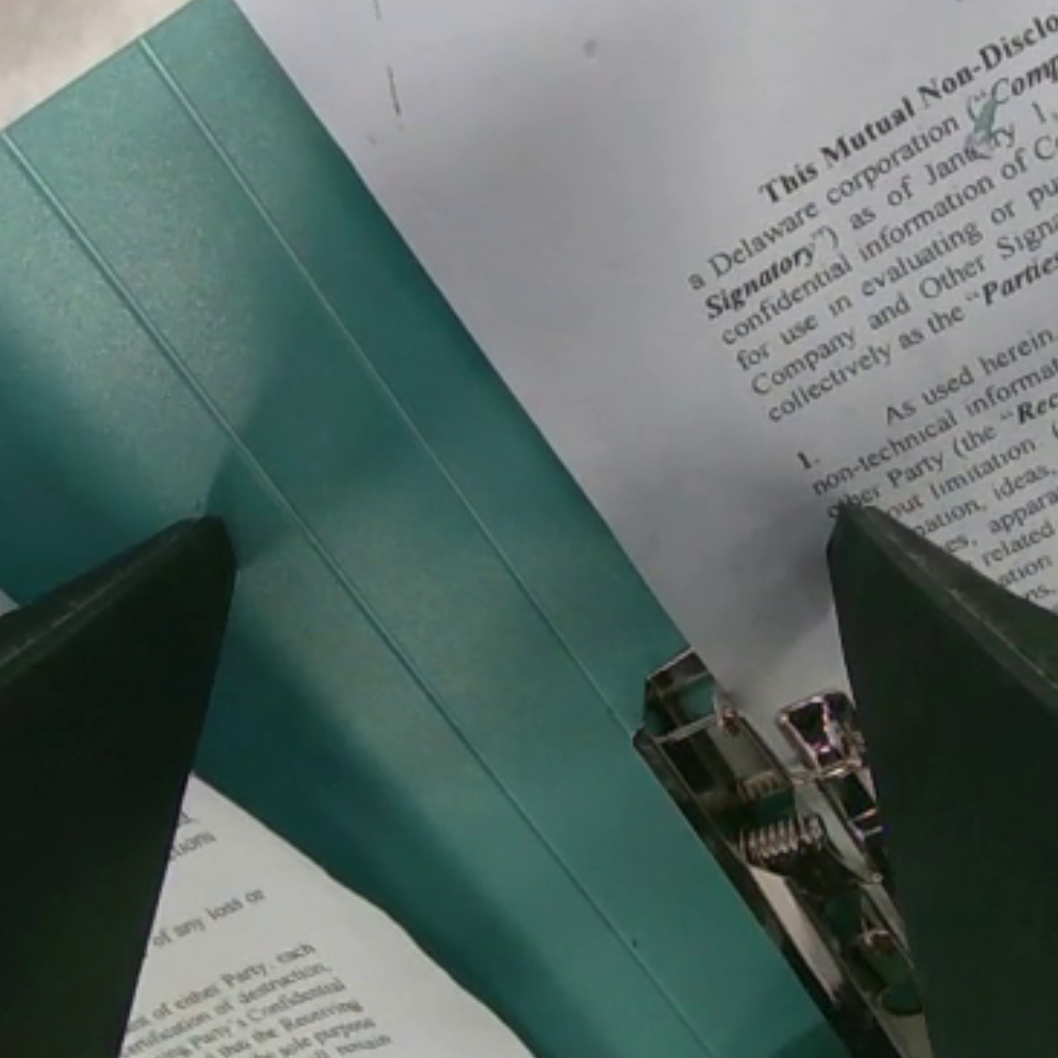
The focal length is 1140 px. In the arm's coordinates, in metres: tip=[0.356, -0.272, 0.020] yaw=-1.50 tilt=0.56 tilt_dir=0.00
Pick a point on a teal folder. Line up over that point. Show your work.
Teal folder: at (143, 319)
Spot straight below the gripper: (534, 523)
Gap right in the image ≈ -0.048 m
Gap up in the image ≈ 0.029 m
Image right, in the arm's axes = (cos(yaw), sin(yaw)) = (cos(-1.50), sin(-1.50)) = (0.071, -0.997)
Image up, in the arm's axes = (-sin(yaw), cos(yaw)) = (0.997, 0.071)
Move = gap right × image right + gap up × image up = -0.048 × (0.071, -0.997) + 0.029 × (0.997, 0.071) = (0.026, 0.050) m
New position = tip + move = (0.356, -0.272) + (0.026, 0.050) = (0.382, -0.222) m
Length of the move = √(0.026² + 0.050²) = 0.056 m
Lined up before the move (within 0.02 m)? 0.056 ≥ 0.02, so no
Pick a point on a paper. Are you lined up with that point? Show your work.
Paper: at (938, 105)
Spot straight below the gripper: (534, 523)
Gap right in the image ≈ 0.049 m
Gap up in the image ≈ 0.055 m
Image right, in the arm's axes = (cos(yaw), sin(yaw)) = (cos(-1.50), sin(-1.50)) = (0.071, -0.997)
Image up, in the arm's axes = (-sin(yaw), cos(yaw)) = (0.997, 0.071)
Move = gap right × image right + gap up × image up = 0.049 × (0.071, -0.997) + 0.055 × (0.997, 0.071) = (0.058, -0.045) m
New position = tip + move = (0.356, -0.272) + (0.058, -0.045) = (0.414, -0.317) m
Length of the move = √(0.058² + (-0.045)²) = 0.073 m
Lined up (within 0.02 m)? 0.073 ≥ 0.02, so no
